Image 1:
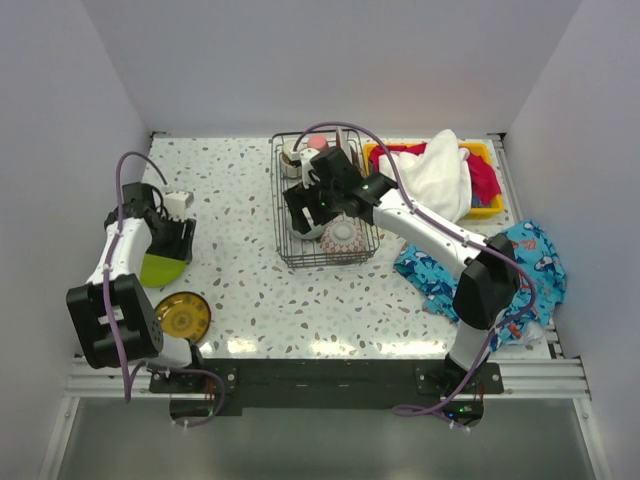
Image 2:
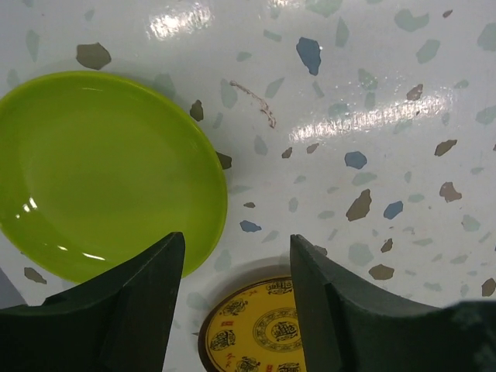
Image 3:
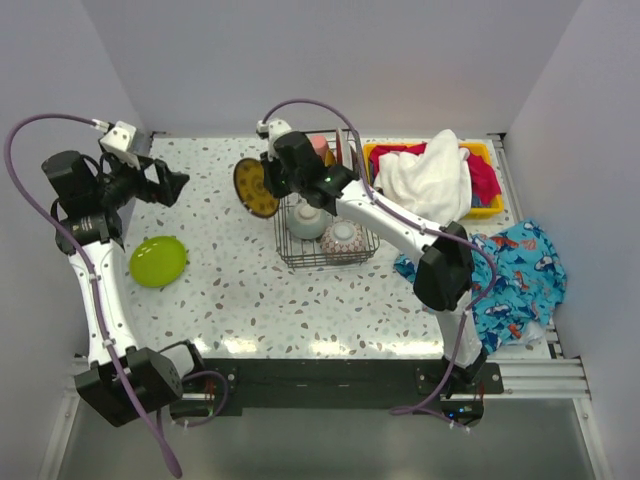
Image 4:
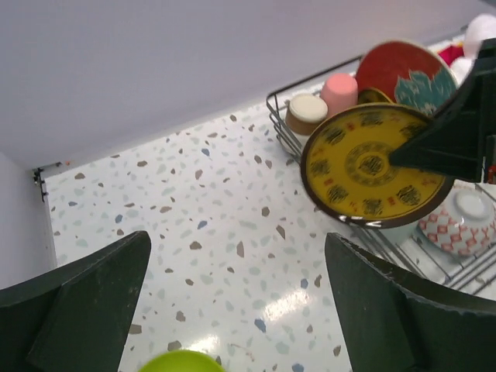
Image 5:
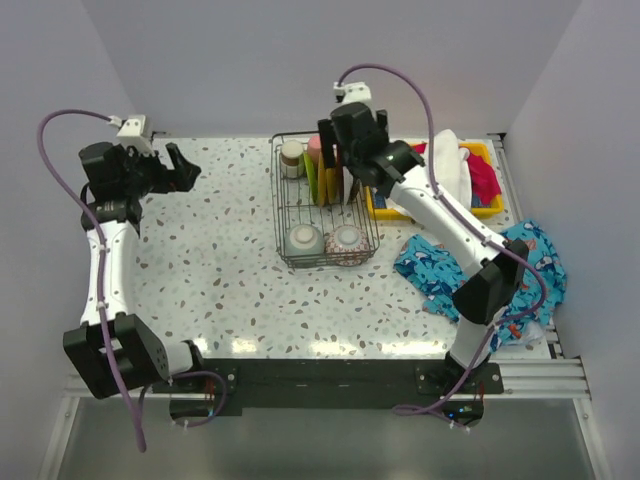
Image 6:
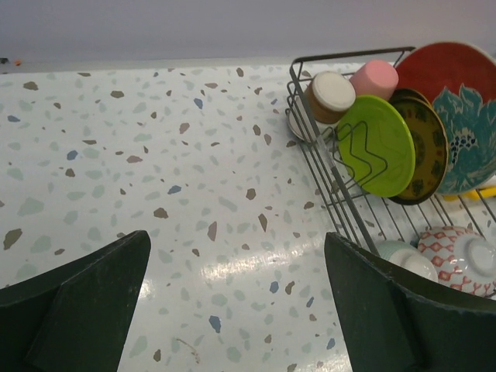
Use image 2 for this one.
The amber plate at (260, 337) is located 6.3 in from the end effector's fingertips.
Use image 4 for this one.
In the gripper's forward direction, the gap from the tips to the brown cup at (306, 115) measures 13.2 in.
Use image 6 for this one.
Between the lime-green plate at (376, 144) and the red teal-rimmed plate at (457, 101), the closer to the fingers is the lime-green plate.
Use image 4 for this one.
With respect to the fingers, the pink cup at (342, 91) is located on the right.
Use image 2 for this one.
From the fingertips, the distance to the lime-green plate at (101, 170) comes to 4.3 in.
